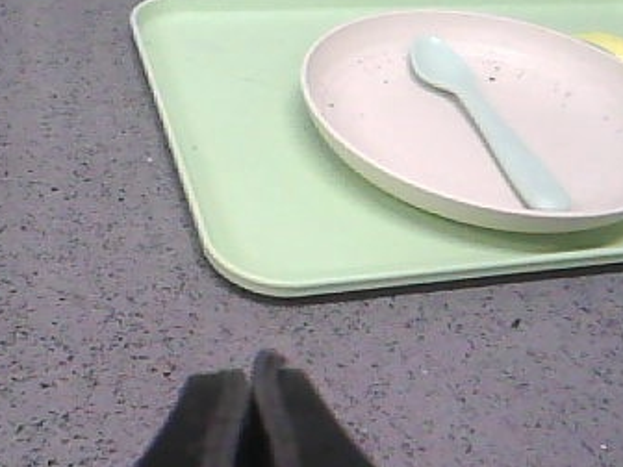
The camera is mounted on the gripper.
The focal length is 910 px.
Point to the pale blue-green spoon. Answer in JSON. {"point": [486, 123]}
